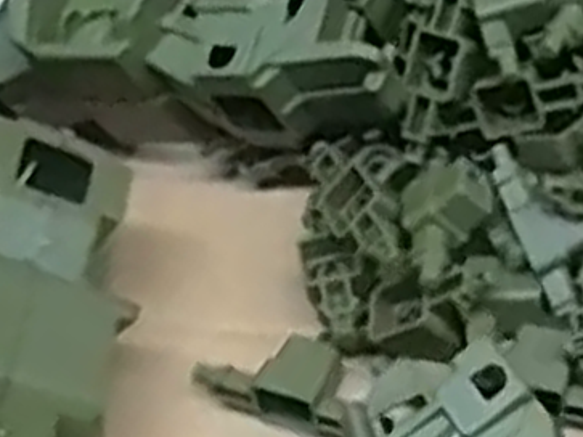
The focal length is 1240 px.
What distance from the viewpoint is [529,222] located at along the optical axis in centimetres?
40.0

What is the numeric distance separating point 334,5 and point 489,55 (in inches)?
2.16

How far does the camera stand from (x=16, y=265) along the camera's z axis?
0.392 metres

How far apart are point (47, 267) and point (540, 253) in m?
0.155

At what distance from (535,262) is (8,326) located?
0.162 meters

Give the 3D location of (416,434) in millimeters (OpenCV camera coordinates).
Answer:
(36, 61, 355)

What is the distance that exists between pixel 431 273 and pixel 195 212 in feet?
0.411

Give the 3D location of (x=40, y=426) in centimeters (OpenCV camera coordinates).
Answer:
(-6.9, 5.8, 36.6)

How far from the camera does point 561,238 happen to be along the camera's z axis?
39.5cm

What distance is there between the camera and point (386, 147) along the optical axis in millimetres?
448

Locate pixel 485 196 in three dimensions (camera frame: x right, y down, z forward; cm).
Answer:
(6.4, -0.7, 40.5)

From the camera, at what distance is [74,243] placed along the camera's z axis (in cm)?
40.5

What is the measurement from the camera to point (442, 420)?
1.160ft

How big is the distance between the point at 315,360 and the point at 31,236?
0.096 m

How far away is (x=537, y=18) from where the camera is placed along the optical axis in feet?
1.364

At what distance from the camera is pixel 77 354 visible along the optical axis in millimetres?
383

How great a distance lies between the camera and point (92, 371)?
384 mm
